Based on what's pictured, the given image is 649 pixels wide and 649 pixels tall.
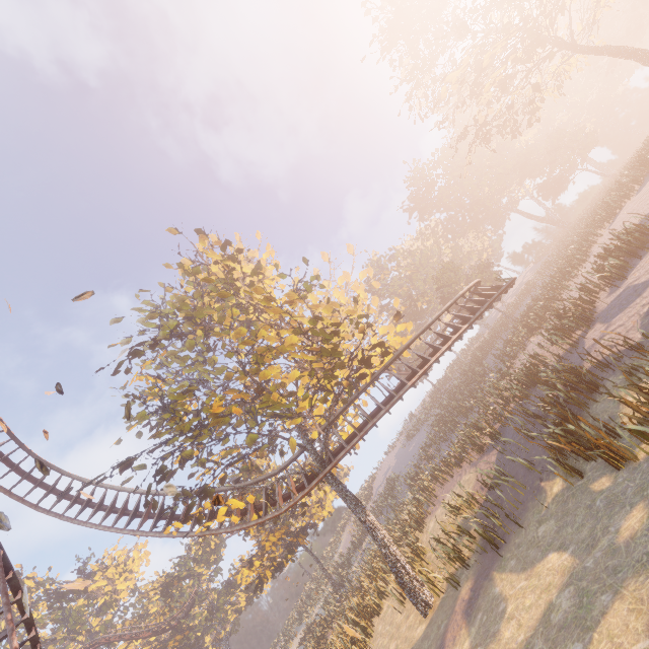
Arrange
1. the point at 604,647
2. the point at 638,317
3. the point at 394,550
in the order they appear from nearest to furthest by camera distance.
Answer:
the point at 604,647 < the point at 638,317 < the point at 394,550

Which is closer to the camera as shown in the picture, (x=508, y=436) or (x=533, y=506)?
(x=533, y=506)

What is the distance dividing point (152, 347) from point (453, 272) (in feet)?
125

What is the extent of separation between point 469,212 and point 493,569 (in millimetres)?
57630

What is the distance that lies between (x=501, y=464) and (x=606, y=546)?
911 cm

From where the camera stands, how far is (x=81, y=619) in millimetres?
49719

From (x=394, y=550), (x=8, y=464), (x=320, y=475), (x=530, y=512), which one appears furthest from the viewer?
(x=8, y=464)

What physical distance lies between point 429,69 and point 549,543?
120 ft

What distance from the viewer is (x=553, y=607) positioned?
638 centimetres

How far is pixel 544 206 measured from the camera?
77.2m

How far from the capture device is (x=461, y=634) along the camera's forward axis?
9312mm

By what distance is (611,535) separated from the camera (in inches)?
251

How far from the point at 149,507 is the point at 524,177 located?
230ft

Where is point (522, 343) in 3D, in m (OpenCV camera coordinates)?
(16.87, 1.60, 27.61)

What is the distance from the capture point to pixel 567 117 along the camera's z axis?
221ft

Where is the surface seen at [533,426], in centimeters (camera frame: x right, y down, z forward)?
(839, 409, 1301)

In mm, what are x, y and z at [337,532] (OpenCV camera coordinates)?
(2260, 37147, 57844)

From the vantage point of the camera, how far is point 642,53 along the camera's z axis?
75.2 feet

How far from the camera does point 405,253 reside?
62.0 metres

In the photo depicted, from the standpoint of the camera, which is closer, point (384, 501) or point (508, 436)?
point (508, 436)

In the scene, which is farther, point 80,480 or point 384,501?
point 384,501

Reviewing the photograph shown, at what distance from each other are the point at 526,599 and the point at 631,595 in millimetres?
3555

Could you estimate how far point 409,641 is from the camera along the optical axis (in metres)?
12.5
